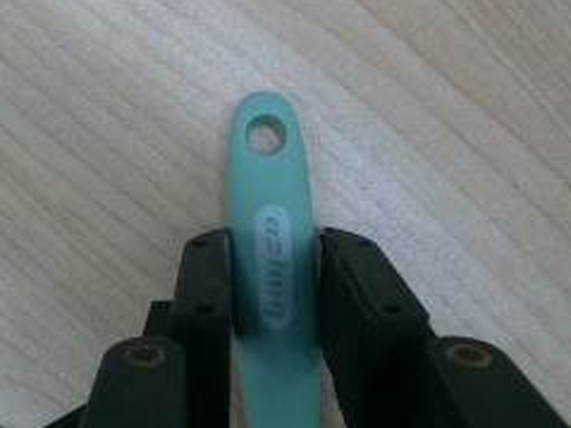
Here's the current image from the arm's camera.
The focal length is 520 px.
How much distance separates the camera from the spot at pixel (125, 321)? Roughly is fine. Say it as you would aloud. Eleven centimetres.
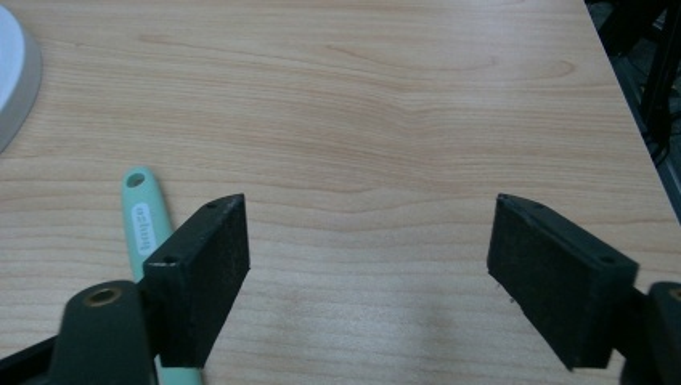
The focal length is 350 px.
How much distance separates the camera from the spot at pixel (293, 58)? Roughly is fine. Say it as you would aloud. Twenty centimetres.
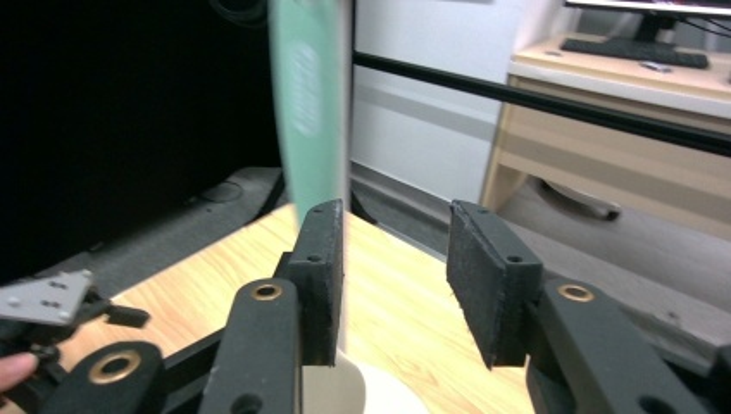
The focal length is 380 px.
How much distance separates the camera from the spot at pixel (24, 204)? Roughly is fine. Say it as you would aloud. One hundred twelve centimetres.
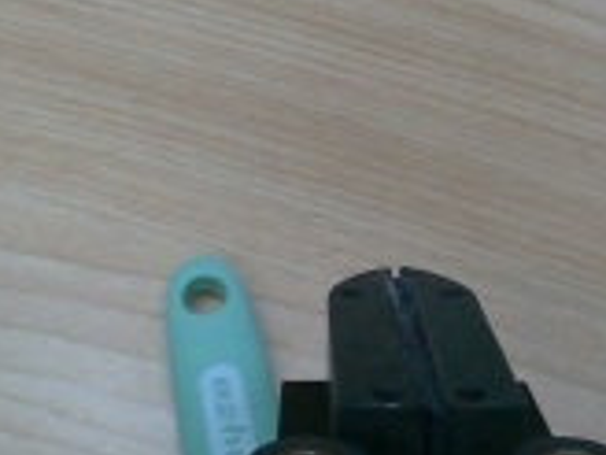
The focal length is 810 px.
How much distance separates the camera from the spot at pixel (208, 316)? Roughly is fine. Say it as you would aloud. Fourteen centimetres.
